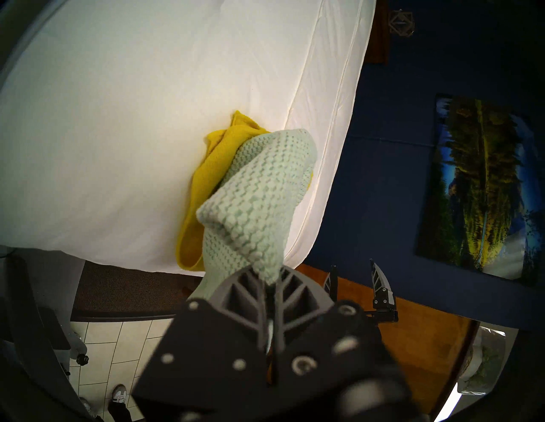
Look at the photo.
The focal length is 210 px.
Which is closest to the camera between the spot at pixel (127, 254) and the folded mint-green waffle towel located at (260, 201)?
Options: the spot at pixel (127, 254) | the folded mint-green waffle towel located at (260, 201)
the folded mint-green waffle towel located at (260, 201)
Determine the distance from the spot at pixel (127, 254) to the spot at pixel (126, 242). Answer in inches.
0.4 in
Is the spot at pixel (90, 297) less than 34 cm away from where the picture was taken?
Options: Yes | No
No
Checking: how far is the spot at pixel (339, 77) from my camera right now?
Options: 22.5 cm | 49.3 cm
49.3 cm
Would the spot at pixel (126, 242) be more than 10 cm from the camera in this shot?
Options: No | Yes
Yes
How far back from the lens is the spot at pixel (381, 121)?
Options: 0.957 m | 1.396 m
1.396 m
